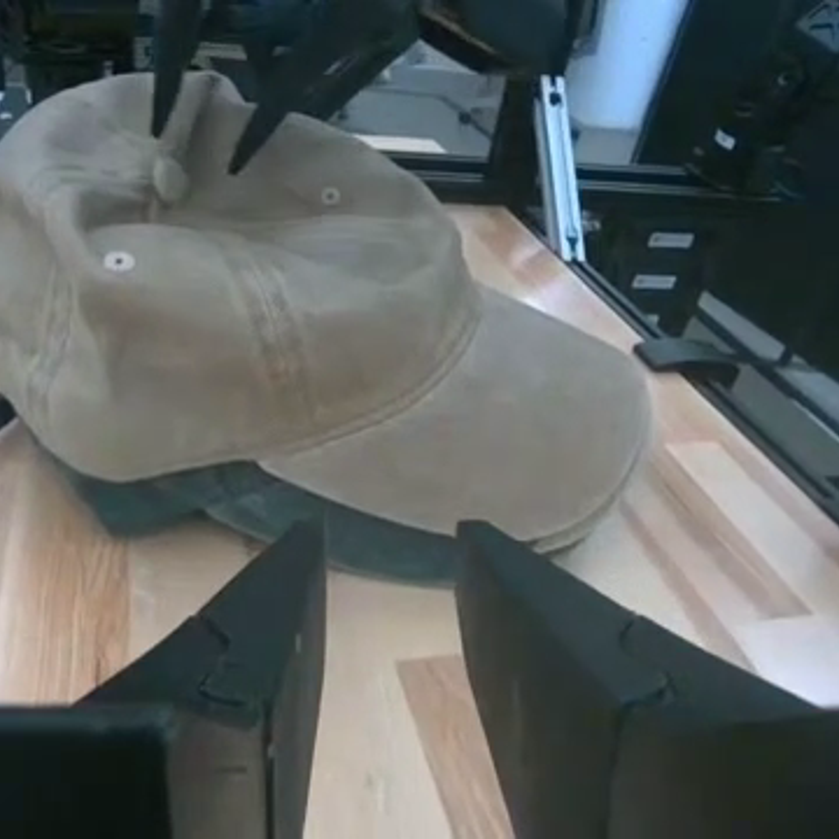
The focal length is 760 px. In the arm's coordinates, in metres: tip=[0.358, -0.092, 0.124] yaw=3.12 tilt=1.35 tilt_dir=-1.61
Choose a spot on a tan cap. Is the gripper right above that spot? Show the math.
Tan cap: pixel (278, 306)
Where the gripper would land: below the picture
Error right in the picture ≈ -0.025 m
Error up in the picture ≈ 0.135 m
Picture right, in the arm's axes = (cos(yaw), sin(yaw)) = (cos(3.12), sin(3.12)) = (-1.000, 0.022)
Picture up, in the arm's axes = (-sin(yaw), cos(yaw)) = (-0.022, -1.000)
Move = error right * picture right + error up * picture up = -0.025 * (-1.000, 0.022) + 0.135 * (-0.022, -1.000) = (0.022, -0.136) m
Target = tip + move = (0.358, -0.092) + (0.022, -0.136) = (0.380, -0.228) m
Distance to move = sqrt(0.022^2 + (-0.136)^2) = 0.138 m
Lined up (within 0.02 m)? 0.138 >= 0.02, so no
